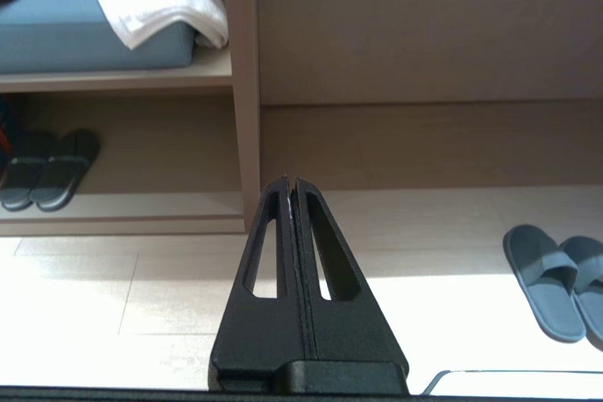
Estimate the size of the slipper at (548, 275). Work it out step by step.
True size ≈ 26.1 cm
Opposite edges: (524, 225), (579, 339)
Size in the image = √((579 - 524)² + (339 - 225)²) = 127 px
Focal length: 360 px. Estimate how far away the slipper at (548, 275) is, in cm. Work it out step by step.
Depth = focal length · true size / size in the image = 360 · 26.1 / 127 = 74.0 cm
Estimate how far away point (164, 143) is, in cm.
102.1
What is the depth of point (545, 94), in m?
1.193
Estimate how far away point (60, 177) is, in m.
0.900
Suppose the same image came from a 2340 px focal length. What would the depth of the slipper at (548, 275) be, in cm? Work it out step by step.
Depth = focal length · true size / size in the image = 2340 · 26.1 / 127 = 480.9 cm
